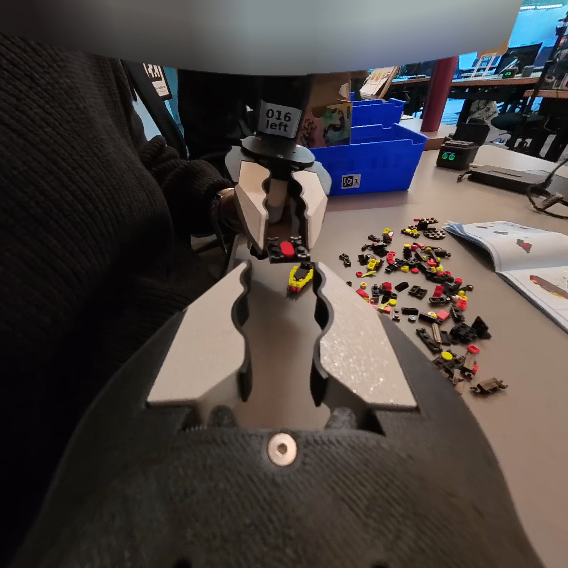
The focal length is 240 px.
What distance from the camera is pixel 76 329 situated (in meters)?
0.15

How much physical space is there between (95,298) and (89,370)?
1.92 inches

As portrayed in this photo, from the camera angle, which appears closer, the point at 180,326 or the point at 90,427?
the point at 90,427

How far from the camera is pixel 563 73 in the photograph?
146.2 cm

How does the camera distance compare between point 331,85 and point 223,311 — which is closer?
point 223,311

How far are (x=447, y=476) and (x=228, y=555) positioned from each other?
0.04 m

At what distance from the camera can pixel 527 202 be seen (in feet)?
1.46

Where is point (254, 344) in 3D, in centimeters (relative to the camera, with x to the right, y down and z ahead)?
(-3.1, 6.4, 25.3)

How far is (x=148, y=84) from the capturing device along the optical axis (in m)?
0.88

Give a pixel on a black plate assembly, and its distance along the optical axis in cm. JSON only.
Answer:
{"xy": [287, 250], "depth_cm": 14.9}

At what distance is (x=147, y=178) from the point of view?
222 millimetres

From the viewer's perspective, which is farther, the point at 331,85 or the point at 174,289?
the point at 331,85

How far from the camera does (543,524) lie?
0.14 metres

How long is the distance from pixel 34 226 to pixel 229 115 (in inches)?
47.52

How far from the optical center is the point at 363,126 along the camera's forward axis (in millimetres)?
621

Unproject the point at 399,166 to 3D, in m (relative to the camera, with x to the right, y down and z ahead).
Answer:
(0.242, -0.245, 0.502)

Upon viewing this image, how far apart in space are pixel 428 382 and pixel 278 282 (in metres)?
0.27

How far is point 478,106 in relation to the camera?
267.0cm
